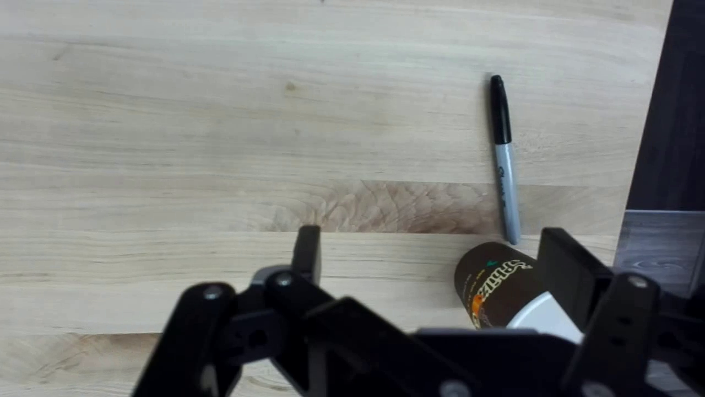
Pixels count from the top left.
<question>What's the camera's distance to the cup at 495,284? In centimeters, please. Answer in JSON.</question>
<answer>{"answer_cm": 27.3}</answer>
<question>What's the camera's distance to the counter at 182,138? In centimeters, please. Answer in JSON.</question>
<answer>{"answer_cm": 28.6}</answer>
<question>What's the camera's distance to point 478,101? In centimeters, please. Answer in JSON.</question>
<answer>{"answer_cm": 30.8}</answer>
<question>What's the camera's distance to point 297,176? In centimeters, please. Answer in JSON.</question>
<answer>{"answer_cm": 30.4}</answer>
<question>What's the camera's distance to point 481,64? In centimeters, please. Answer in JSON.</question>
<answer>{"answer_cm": 30.1}</answer>
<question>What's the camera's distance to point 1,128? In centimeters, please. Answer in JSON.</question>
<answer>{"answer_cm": 26.9}</answer>
